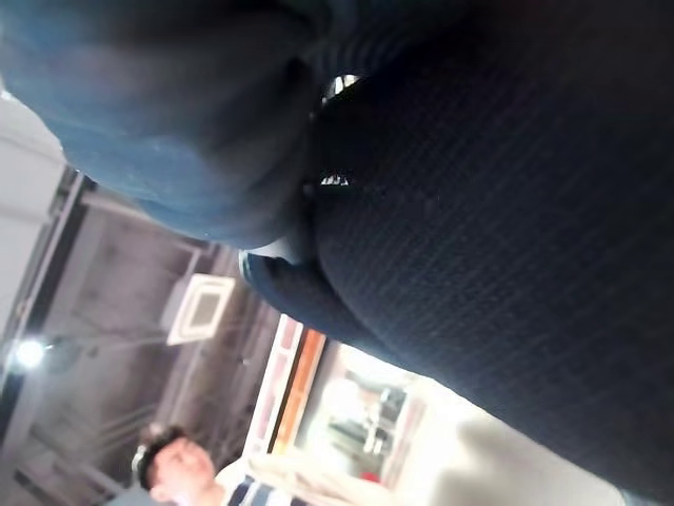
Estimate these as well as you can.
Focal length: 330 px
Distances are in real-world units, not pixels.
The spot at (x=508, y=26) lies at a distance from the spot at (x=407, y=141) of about three centimetres.
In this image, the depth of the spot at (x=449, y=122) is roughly seven centimetres.
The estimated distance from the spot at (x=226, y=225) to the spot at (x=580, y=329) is seven centimetres.
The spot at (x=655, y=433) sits seven centimetres from the camera.
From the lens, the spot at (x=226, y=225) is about seven centimetres away.
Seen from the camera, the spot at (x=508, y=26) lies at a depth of seven centimetres.
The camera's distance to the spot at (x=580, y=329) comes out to six centimetres.
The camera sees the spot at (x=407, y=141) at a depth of seven centimetres.
